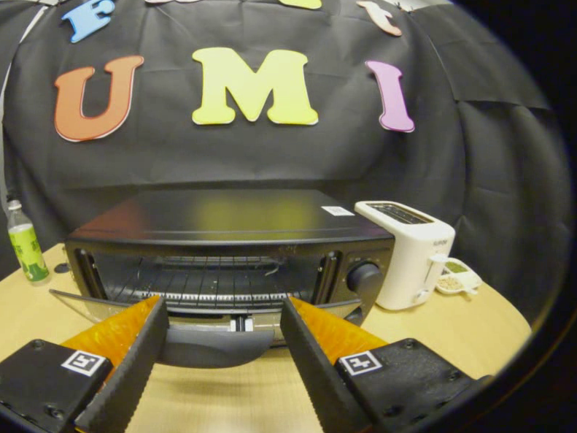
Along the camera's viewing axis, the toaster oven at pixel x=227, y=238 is 18 centimeters out.
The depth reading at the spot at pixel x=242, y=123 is 56 centimeters.
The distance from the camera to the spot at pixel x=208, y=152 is 55 centimeters.
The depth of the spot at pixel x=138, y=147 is 48 centimeters.
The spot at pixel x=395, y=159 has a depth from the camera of 71 centimeters.
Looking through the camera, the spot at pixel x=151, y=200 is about 29 centimeters away.
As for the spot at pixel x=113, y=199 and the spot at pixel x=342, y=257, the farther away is the spot at pixel x=113, y=199.
